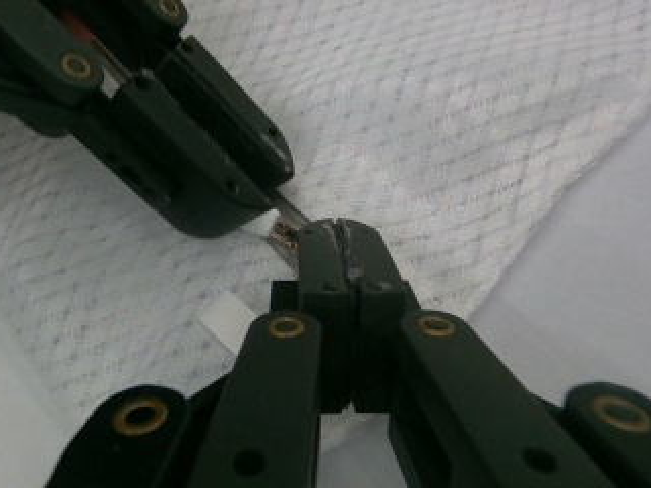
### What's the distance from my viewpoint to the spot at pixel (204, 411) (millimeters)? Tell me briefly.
Relative to the camera, the spot at pixel (204, 411) sits at a depth of 56 millimeters.

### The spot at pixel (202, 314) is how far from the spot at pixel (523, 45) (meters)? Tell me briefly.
distance from the spot at pixel (523, 45) to the spot at pixel (202, 314) is roughly 0.122 meters

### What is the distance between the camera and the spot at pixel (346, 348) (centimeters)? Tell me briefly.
The spot at pixel (346, 348) sits 7.1 centimeters from the camera.

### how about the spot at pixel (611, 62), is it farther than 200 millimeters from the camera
No.

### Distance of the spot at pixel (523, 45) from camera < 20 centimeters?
Yes.

